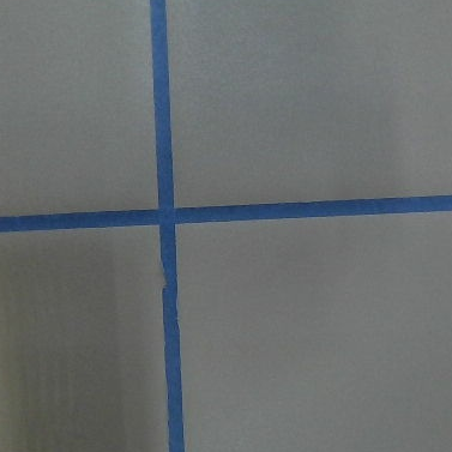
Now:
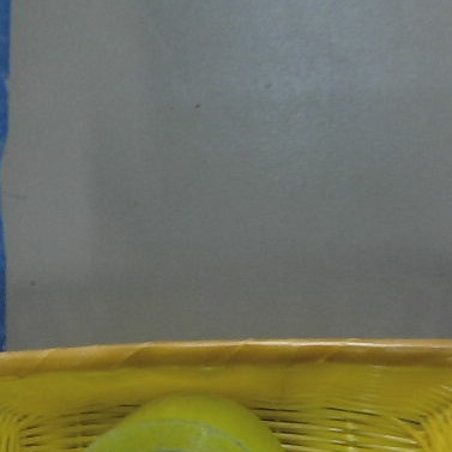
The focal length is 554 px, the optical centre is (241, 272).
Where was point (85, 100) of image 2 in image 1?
out of view
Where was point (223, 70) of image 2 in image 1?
out of view
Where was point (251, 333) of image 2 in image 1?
out of view
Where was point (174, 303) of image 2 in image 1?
out of view
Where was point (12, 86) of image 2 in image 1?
out of view
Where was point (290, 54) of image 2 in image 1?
out of view
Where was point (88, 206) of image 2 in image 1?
out of view
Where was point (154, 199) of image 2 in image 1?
out of view
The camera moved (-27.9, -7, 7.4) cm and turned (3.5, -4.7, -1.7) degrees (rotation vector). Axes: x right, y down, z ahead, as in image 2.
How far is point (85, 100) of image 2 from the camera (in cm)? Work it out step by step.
Same point in image 1: out of view, so can't triangulate
Estimated depth ≈ 32.1 cm
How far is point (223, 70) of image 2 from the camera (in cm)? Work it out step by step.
Same point in image 1: out of view, so can't triangulate
Estimated depth ≈ 31.5 cm
